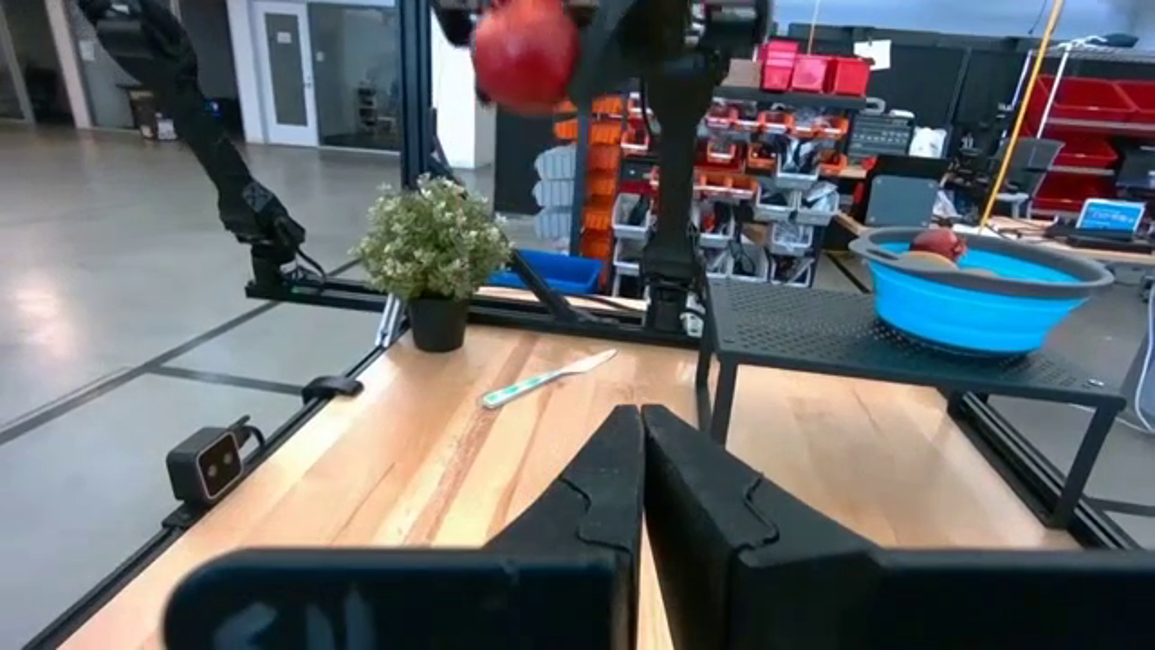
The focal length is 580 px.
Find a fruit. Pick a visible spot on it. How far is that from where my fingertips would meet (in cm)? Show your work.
Where the fingertips would meet: at (636, 427), depth ≈ 10.9 cm
Fruit: at (527, 46), depth ≈ 23.5 cm
Ahead = object depth − fingertip depth = 23.5 − 10.9 = 12.6 cm
Right of the fingertips ≈ -3.2 cm
Down from the fingertips ≈ -13.3 cm
Straight-line distance = √(ahead² + right² + down²) = √(12.6² + (-3.2)² + (-13.3)²) = 18.6 cm
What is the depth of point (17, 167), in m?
5.462
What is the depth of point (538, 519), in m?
0.063
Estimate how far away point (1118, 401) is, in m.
0.458
